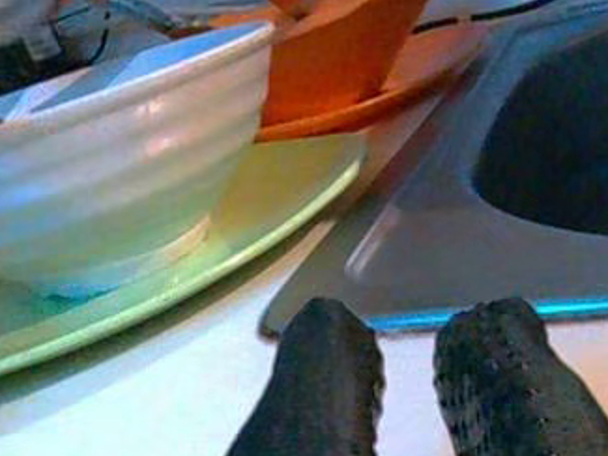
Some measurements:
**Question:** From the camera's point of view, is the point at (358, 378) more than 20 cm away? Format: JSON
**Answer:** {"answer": false}

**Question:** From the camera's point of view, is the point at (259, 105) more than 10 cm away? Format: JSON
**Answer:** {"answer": true}

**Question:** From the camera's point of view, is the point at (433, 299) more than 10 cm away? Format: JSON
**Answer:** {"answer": true}

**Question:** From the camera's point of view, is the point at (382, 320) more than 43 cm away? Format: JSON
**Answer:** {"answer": false}

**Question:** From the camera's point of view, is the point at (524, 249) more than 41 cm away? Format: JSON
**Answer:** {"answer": false}

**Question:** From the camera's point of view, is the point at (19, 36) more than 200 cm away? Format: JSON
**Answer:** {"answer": false}

